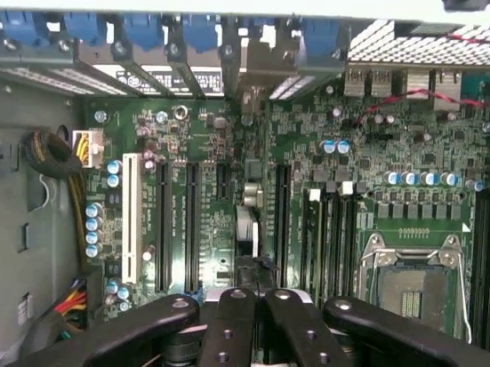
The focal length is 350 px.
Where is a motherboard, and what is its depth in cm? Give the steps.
Pixel: (356, 191)
Endpoints: (87, 186), (480, 209)
Size in pixels = sqrt((480 - 87)^2 + (209 - 186)^2) = 394 px
Real size ≈ 27.7 cm
Depth = focal length * real size / size in pixels = 350 * 27.7 / 394 = 24.6 cm
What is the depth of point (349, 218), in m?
0.242
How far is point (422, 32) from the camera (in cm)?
10.8
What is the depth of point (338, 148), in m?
0.241
